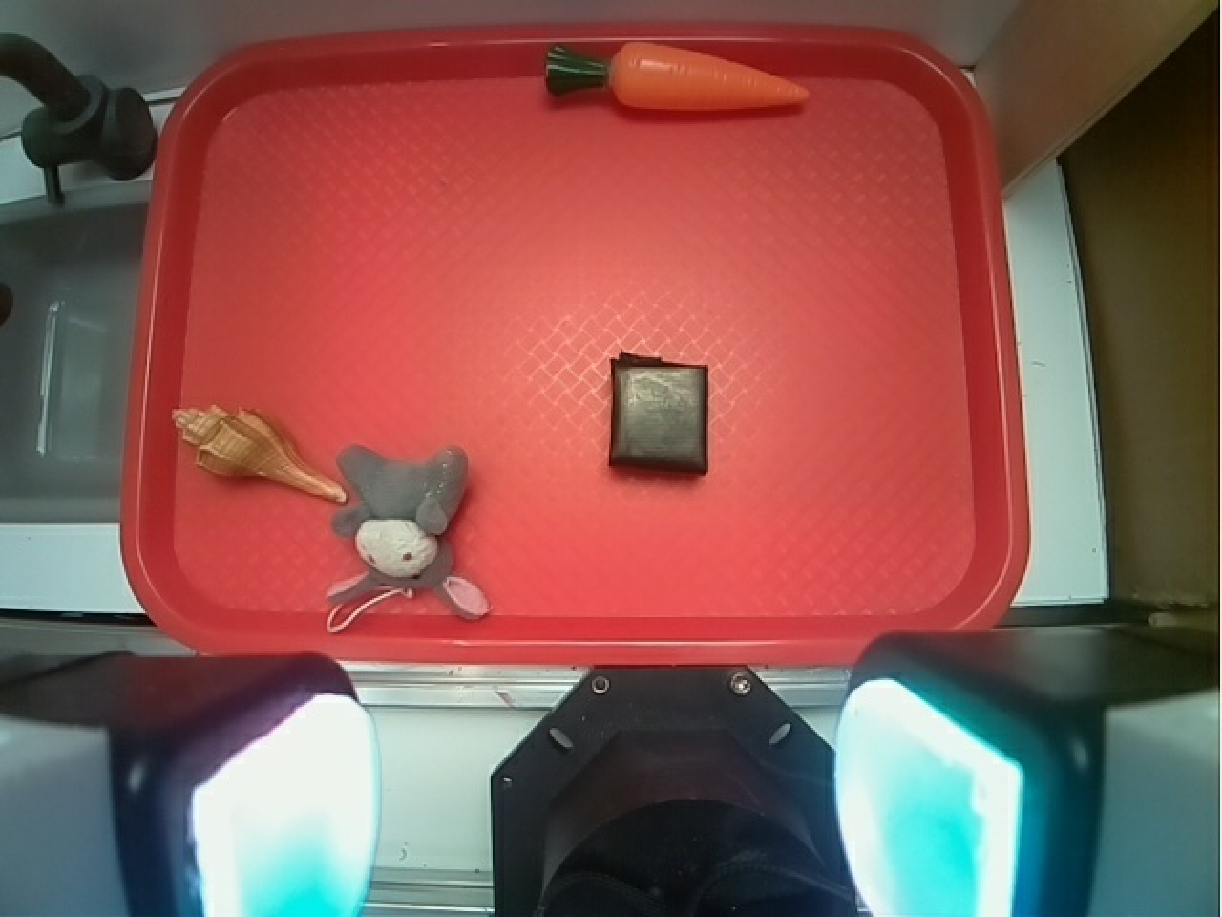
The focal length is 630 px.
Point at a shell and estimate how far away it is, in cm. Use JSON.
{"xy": [249, 444], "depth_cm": 28.5}
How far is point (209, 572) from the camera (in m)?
0.302
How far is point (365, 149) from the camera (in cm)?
32.2
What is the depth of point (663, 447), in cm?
28.0
